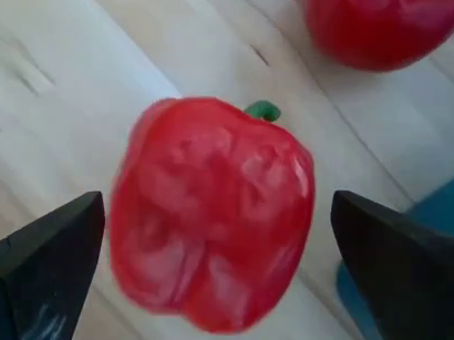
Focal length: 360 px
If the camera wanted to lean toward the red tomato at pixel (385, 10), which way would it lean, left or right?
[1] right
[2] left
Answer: [1]
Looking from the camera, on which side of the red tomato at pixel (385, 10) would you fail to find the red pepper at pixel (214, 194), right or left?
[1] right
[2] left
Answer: [1]
